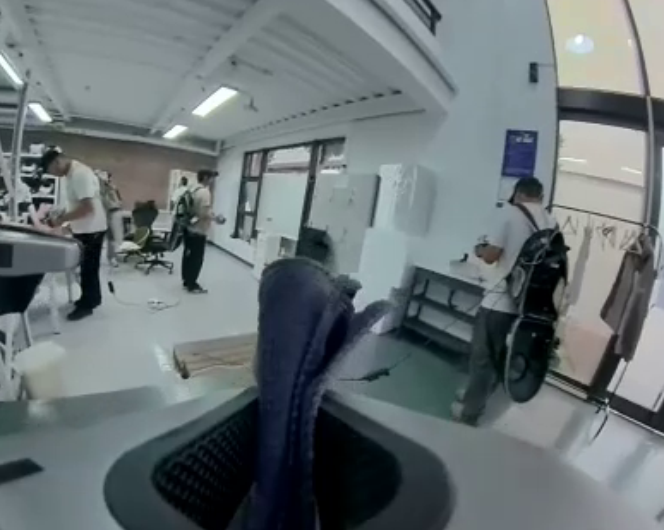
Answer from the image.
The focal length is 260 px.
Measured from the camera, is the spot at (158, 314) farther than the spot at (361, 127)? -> No.
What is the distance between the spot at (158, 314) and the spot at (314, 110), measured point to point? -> About 3.41 m.
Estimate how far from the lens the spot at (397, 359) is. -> About 2.08 m.
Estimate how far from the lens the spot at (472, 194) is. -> About 2.29 m.
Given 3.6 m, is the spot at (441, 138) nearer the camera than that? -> Yes.
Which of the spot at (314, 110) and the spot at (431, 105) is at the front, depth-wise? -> The spot at (431, 105).
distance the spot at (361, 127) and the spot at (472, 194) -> About 1.63 m.
